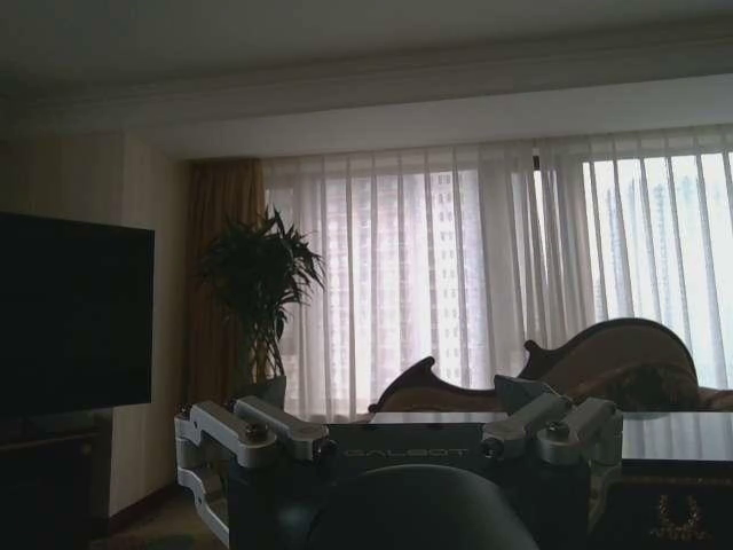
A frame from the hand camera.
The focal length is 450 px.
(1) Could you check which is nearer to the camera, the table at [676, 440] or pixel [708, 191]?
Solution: The table at [676, 440] is closer to the camera.
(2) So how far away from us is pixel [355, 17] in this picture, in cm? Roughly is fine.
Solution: Somewhere near 201 cm.
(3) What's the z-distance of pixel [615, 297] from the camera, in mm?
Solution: About 2934 mm.
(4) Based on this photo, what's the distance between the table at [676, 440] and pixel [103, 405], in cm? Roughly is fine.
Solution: Roughly 231 cm.
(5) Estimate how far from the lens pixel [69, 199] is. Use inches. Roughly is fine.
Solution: About 99 in from the camera.
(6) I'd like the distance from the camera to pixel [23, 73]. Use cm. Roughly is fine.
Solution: Somewhere near 236 cm.
